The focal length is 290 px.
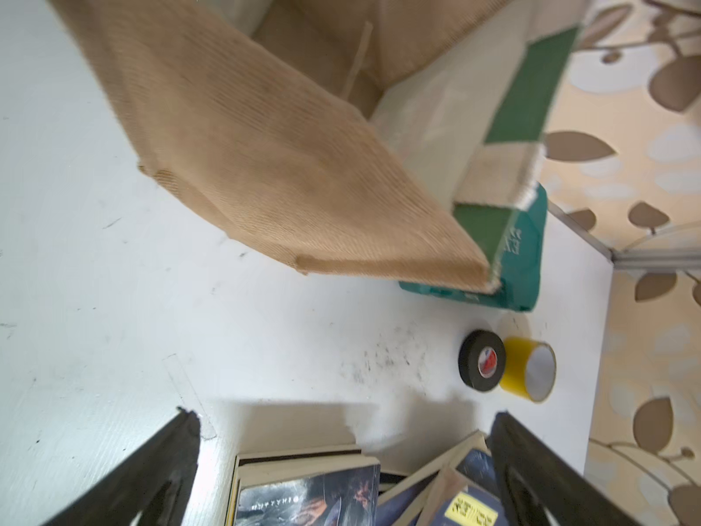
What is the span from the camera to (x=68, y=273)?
240mm

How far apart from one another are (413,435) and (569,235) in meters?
0.490

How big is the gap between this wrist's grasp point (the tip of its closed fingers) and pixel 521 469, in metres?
0.050

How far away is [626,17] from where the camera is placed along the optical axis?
29.0cm

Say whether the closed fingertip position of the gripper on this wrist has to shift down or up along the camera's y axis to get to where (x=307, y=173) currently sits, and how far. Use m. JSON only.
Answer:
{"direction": "up", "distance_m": 0.087}

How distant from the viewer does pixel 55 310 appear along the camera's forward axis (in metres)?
0.236

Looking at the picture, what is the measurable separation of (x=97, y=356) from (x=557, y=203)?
0.744 meters

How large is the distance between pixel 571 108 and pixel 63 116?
562mm

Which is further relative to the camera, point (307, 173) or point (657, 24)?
point (657, 24)

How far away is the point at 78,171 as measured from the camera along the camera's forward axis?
9.58 inches

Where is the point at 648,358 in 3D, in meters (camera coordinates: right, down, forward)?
(0.637, 0.192, 0.641)

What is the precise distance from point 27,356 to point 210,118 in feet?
0.852

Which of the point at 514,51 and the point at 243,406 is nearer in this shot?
the point at 514,51

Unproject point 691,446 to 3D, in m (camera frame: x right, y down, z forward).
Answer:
(0.635, 0.319, 0.561)

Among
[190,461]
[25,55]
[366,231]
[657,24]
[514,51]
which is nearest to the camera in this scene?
[190,461]

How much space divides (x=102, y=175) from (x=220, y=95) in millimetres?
224

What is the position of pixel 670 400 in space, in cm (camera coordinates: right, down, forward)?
(63.8, 25.7, 59.7)

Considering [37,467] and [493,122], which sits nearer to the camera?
[493,122]

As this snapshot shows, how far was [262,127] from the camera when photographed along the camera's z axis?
0.112 metres

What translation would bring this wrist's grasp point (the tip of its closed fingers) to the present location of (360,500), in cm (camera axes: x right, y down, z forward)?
(1.1, 17.9, 20.8)

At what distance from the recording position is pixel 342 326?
1.181 ft

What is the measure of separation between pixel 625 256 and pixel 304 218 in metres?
0.850

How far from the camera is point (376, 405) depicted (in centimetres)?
38.1

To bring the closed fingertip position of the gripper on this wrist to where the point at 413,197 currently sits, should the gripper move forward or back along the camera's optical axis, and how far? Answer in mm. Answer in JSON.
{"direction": "forward", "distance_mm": 22}

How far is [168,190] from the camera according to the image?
271 millimetres

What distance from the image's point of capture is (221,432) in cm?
29.5

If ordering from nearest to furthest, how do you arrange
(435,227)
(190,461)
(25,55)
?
(190,461), (435,227), (25,55)
